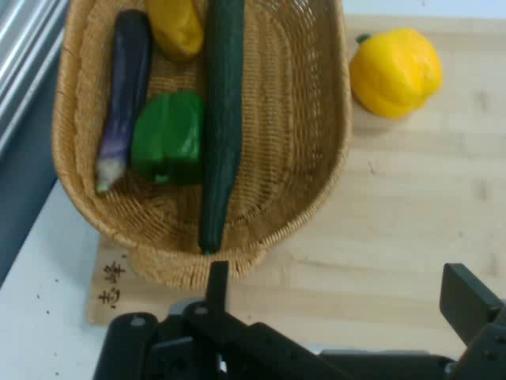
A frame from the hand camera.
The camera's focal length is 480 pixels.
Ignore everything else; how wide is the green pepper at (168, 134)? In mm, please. 63
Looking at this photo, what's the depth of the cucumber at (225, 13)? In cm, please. 48
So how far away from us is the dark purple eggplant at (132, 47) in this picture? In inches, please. 19
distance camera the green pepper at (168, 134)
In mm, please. 431
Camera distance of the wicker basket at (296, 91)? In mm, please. 499
